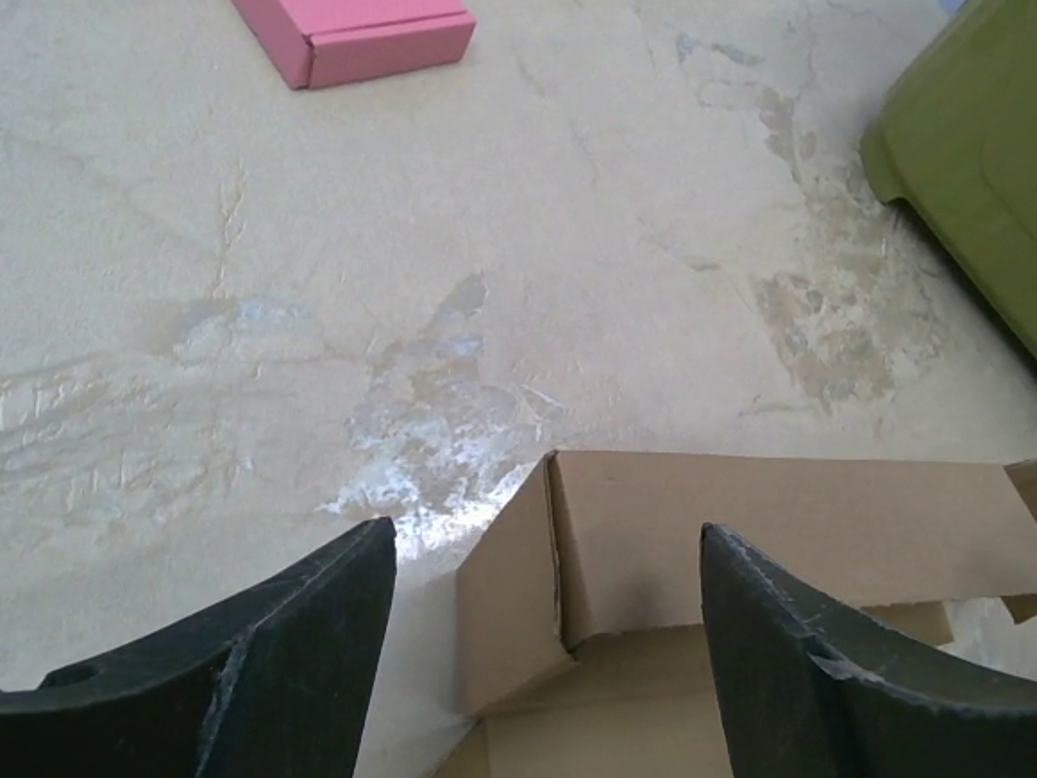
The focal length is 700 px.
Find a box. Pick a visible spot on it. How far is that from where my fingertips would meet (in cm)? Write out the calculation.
Where the fingertips would meet: at (545, 538), depth ~ 14.8 cm
Box: at (328, 36), depth ~ 27.9 cm
Ahead = object depth - fingertip depth = 27.9 - 14.8 = 13.1 cm
Right of the fingertips ~ -9.5 cm
Down from the fingertips ~ -18.0 cm
Straight-line distance = sqrt(ahead**2 + right**2 + down**2) = sqrt(13.1**2 + (-9.5)**2 + (-18.0)**2) = 24.2 cm
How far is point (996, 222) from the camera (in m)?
0.392
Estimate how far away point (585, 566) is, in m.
0.163
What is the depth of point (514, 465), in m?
0.271
